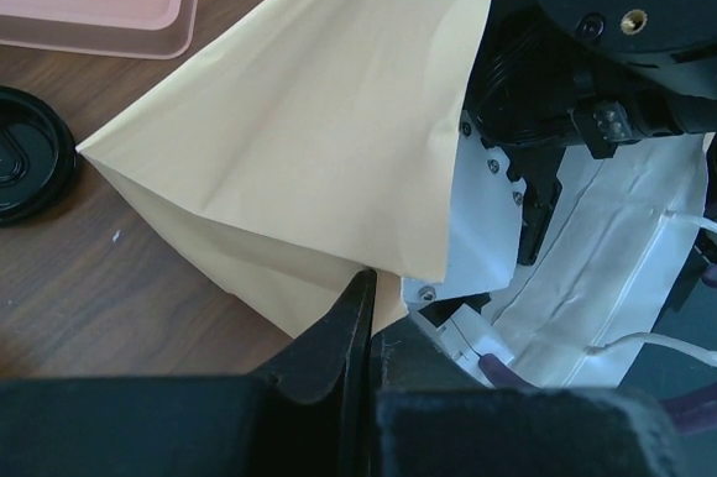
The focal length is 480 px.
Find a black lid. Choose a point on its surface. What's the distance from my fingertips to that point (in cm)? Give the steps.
Where the fingertips would meet: at (376, 282), depth ≈ 14.8 cm
Black lid: at (37, 142), depth ≈ 31.9 cm
Forward = object depth - fingertip depth = 31.9 - 14.8 = 17.1 cm
Right of the fingertips ≈ -23.7 cm
Down from the fingertips ≈ -6.5 cm
Straight-line distance = √(forward² + right² + down²) = √(17.1² + (-23.7)² + (-6.5)²) = 29.9 cm
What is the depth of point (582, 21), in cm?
9.4
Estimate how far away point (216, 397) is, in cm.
3.3
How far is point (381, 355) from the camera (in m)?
0.084
